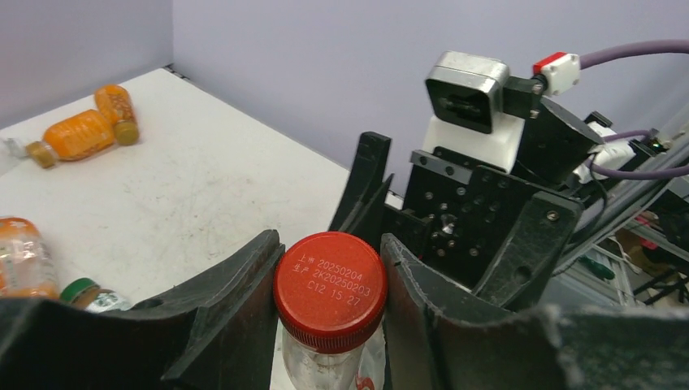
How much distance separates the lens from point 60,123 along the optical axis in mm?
574

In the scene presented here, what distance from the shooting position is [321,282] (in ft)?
0.37

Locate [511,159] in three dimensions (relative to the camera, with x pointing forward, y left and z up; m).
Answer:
(0.216, -0.104, 0.024)

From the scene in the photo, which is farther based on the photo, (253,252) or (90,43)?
(90,43)

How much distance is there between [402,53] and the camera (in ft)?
2.21

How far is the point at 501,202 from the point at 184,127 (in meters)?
0.70

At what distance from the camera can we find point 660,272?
153.5 centimetres

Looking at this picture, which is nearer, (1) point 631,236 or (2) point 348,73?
(2) point 348,73

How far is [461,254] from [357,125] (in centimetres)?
60.4

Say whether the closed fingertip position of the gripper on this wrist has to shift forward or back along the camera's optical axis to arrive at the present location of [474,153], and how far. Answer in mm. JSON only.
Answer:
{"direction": "forward", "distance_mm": 74}

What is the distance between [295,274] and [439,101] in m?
0.15

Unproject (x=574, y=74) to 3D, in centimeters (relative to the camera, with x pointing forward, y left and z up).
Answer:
(19.2, -12.8, 6.9)

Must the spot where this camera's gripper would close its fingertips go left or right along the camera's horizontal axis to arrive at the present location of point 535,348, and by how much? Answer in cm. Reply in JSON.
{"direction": "right", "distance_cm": 2.4}

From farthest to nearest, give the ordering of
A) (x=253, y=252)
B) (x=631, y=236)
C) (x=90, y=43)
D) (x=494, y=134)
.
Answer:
1. (x=631, y=236)
2. (x=90, y=43)
3. (x=494, y=134)
4. (x=253, y=252)

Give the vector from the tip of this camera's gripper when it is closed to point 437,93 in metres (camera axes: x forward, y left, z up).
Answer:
(0.060, -0.062, 0.080)

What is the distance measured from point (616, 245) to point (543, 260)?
1.07 metres

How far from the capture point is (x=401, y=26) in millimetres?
650

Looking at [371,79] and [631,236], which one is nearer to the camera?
[371,79]

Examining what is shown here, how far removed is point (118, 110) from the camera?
63.9cm

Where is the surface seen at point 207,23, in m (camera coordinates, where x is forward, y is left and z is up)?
(0.797, 0.309, 0.401)

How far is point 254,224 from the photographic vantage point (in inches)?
24.71

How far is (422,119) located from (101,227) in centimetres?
61.0

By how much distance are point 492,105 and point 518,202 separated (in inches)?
2.27

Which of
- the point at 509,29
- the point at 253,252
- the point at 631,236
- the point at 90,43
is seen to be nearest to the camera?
the point at 253,252

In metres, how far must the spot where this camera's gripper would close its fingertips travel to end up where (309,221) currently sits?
0.53

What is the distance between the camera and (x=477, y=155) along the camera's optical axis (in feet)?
0.73

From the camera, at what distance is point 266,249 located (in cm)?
11.9
